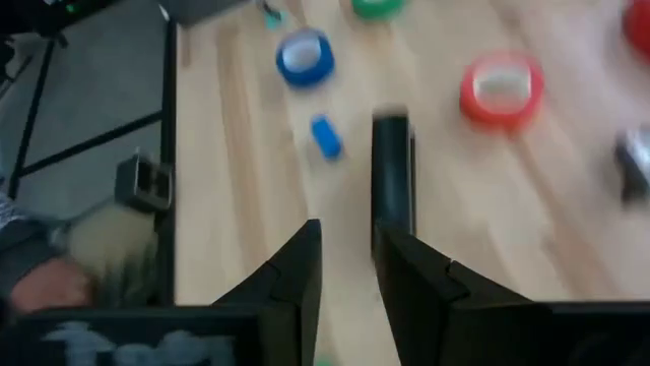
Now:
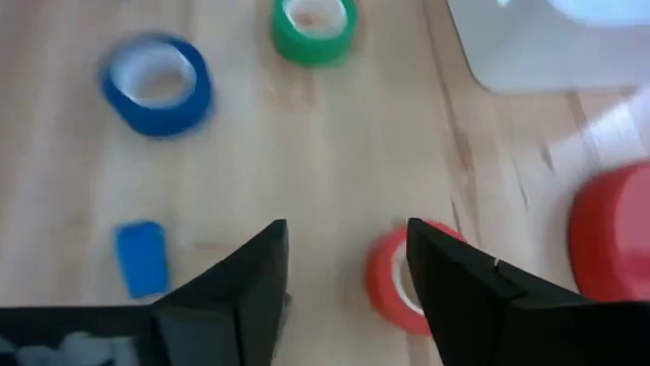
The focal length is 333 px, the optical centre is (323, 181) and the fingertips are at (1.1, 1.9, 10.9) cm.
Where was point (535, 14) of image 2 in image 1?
out of view
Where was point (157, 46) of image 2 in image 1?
[299, 40]
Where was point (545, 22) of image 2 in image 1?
out of view
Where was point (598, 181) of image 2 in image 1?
out of view
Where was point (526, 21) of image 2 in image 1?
out of view
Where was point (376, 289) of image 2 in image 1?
[470, 110]
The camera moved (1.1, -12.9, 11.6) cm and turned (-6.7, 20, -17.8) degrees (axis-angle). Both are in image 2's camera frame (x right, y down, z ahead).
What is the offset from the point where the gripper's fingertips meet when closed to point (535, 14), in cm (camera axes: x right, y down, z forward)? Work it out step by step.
Same point in image 1: out of view, so can't triangulate
Estimated depth: about 20.6 cm
Right of the camera: about 13.4 cm
Down from the camera: about -10.4 cm
From the fingertips = (right, down, depth) - fingertips = (13.4, -10.4, 20.6) - (1.1, 1.9, 10.9) = (12.3, -12.3, 9.7) cm
Between the fingers? no
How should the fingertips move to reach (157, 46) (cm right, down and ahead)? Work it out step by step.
Same point in image 1: (299, 40)
Lens distortion: small
Corrected for the turn = (299, 40) rotated by (6.7, -20, 17.8) degrees = (230, -40)
Disparity in y = -40 - 46 = -86 px
Pixels from centre = -40 - 181 = -221 px
Depth = (focal length * move down - pixels from centre * move ahead) / disparity = (333 * (-12.9) - (-221) * 11.6) / (-86) = (-4295.7 - (-2563.6)) / (-86) = -1732.1 / (-86) = 20.1 cm
Right of the camera = (x - centre x) * depth / focal length = (157 - 323) * 20.1 / 333 = -10.0 cm
Down from the camera = (y - centre y) * depth / focal length = (46 - 181) * 20.1 / 333 = -8.1 cm
From the fingertips = (right, down, depth) - fingertips = (-10.0, -8.1, 20.1) - (1.1, 1.9, 10.9) = (-11.1, -10.0, 9.2) cm
Between the fingers? no
